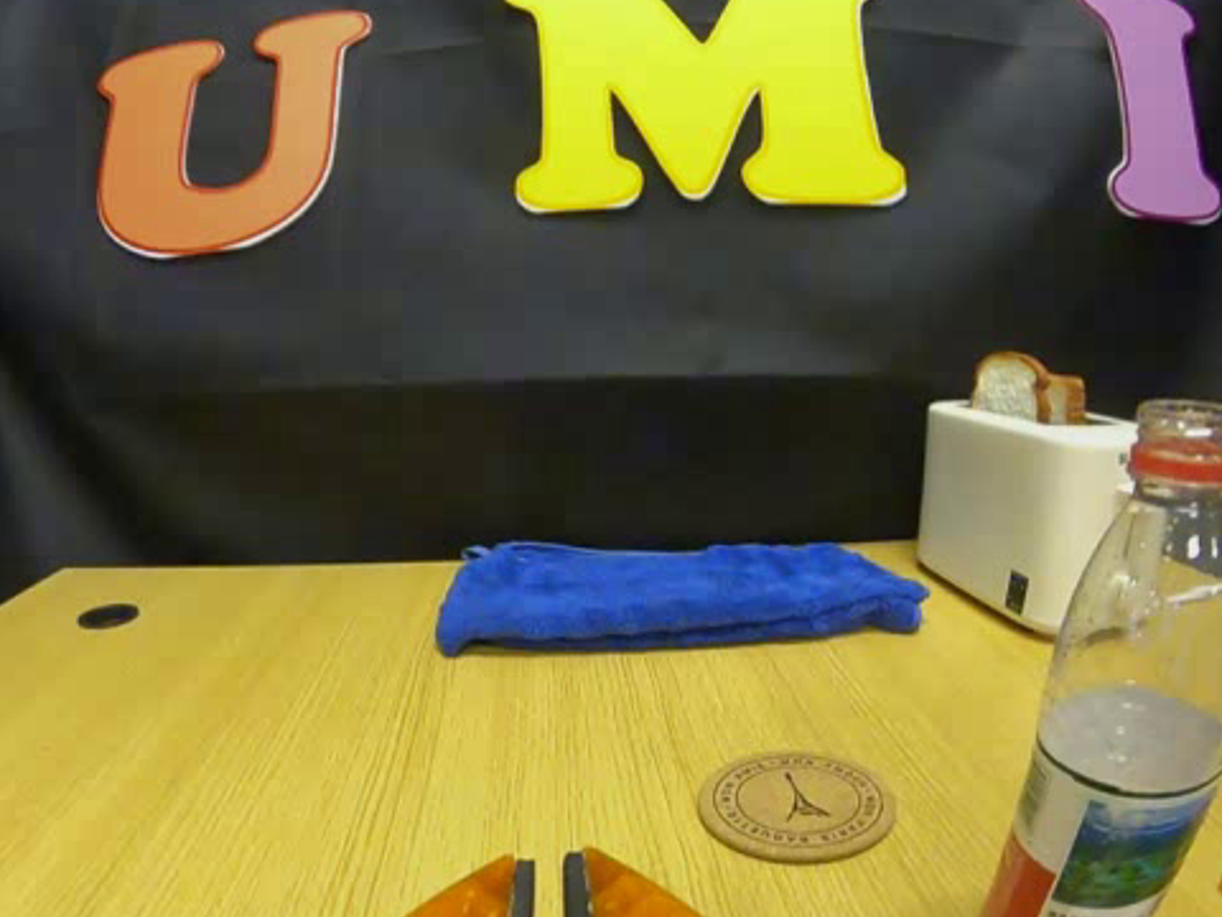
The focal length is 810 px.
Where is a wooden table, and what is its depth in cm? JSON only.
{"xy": [82, 798], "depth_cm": 34.4}
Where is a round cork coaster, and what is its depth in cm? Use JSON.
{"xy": [798, 806], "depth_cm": 34.2}
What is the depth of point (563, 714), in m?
0.45
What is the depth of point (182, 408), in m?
0.72
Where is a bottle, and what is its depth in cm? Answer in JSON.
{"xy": [1113, 745], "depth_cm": 16.1}
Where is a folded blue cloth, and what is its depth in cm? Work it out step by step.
Position in the image: (681, 594)
Edges: (443, 600), (924, 588)
Size in pixels = sqrt((924 - 443)**2 + (600 - 588)**2) = 481 px
True size ~ 34.7 cm
Distance = focal length * true size / size in pixels = 810 * 34.7 / 481 = 58.4 cm
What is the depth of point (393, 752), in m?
0.41
